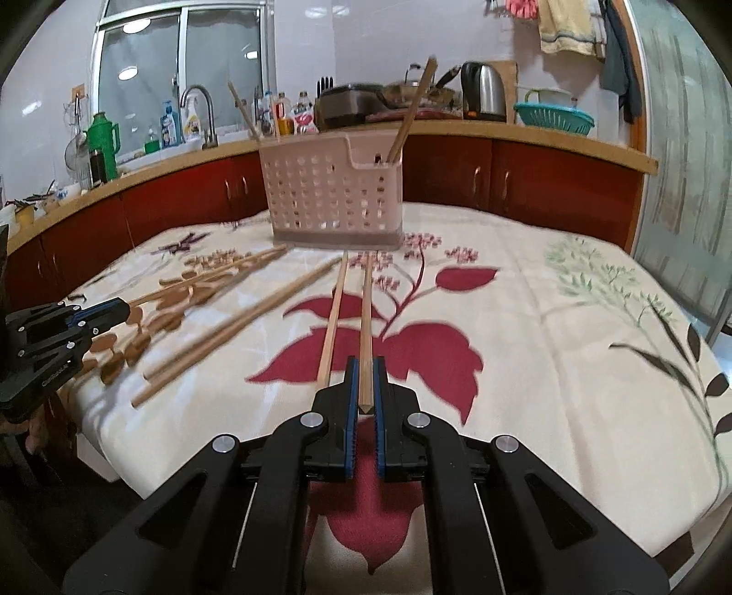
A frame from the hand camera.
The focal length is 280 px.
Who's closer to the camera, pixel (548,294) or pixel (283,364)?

Pixel (283,364)

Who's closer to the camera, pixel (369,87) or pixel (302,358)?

Pixel (302,358)

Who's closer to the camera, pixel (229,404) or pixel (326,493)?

Pixel (326,493)

